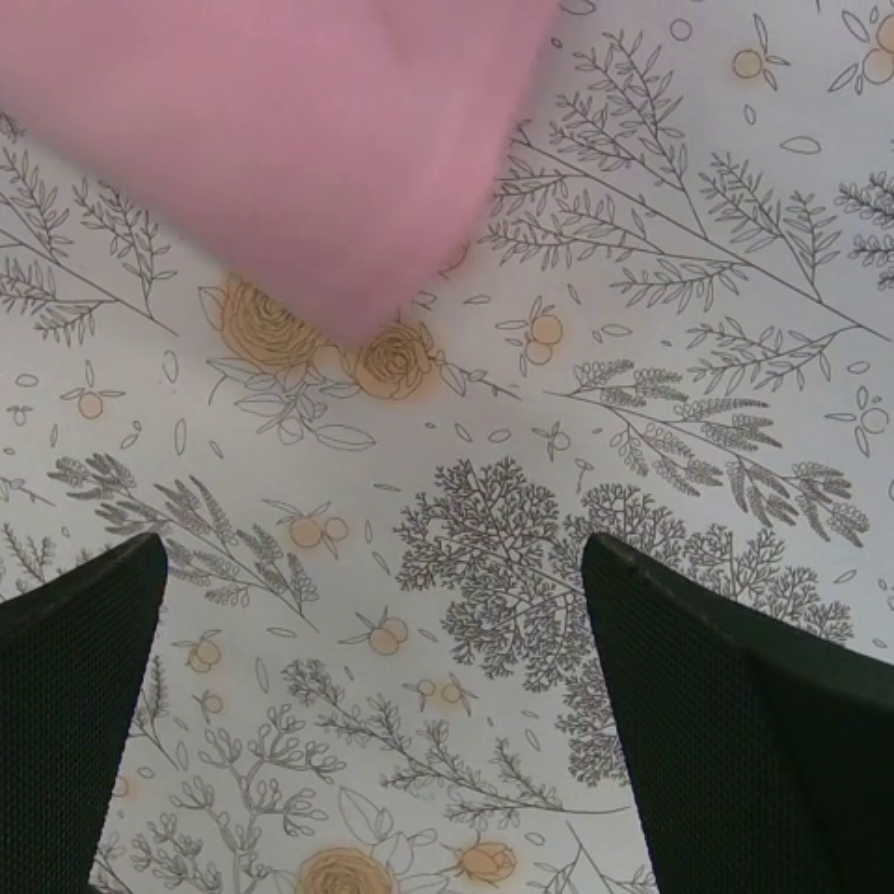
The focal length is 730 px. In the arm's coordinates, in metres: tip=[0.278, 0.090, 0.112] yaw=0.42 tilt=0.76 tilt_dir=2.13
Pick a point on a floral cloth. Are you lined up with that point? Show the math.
Floral cloth: at (695, 349)
Where the gripper would land if it went straight down: (414, 475)
Error right in the picture ≈ 0.089 m
Error up in the picture ≈ 0.042 m
Picture right, in the arm's axes = (cos(yaw), sin(yaw)) = (cos(0.42), sin(0.42)) = (0.913, 0.408)
Picture up, in the arm's axes = (-sin(yaw), cos(yaw)) = (-0.408, 0.913)
Move = error right × picture right + error up × picture up = 0.089 × (0.913, 0.408) + 0.042 × (-0.408, 0.913) = (0.064, 0.075) m
Goal = tip + move = (0.278, 0.090) + (0.064, 0.075) = (0.342, 0.165) m
Distance to move = √(0.064² + 0.075²) = 0.099 m
Lined up (within 0.02 m)? 0.099 ≥ 0.02, so no
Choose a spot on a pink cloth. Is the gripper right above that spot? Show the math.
Pink cloth: at (317, 140)
Where the gripper would land if it went straight down: (414, 475)
Error right in the picture ≈ -0.031 m
Error up in the picture ≈ 0.108 m
Picture right, in the arm's axes = (cos(yaw), sin(yaw)) = (cos(0.42), sin(0.42)) = (0.913, 0.408)
Picture up, in the arm's axes = (-sin(yaw), cos(yaw)) = (-0.408, 0.913)
Move = error right × picture right + error up × picture up = -0.031 × (0.913, 0.408) + 0.108 × (-0.408, 0.913) = (-0.072, 0.086) m
Goal = tip + move = (0.278, 0.090) + (-0.072, 0.086) = (0.206, 0.176) m
Distance to move = √((-0.072)² + 0.086²) = 0.112 m
Lined up (within 0.02 m)? 0.112 ≥ 0.02, so no
